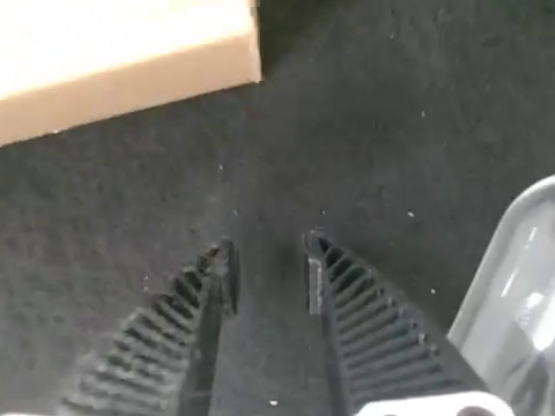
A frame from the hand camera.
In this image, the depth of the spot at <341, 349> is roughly 3.7 inches.
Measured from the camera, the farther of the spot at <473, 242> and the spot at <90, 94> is the spot at <473, 242>.
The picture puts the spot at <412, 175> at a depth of 5.4 inches.
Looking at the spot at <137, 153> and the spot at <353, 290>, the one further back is the spot at <137, 153>.
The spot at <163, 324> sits 3.9 inches from the camera.
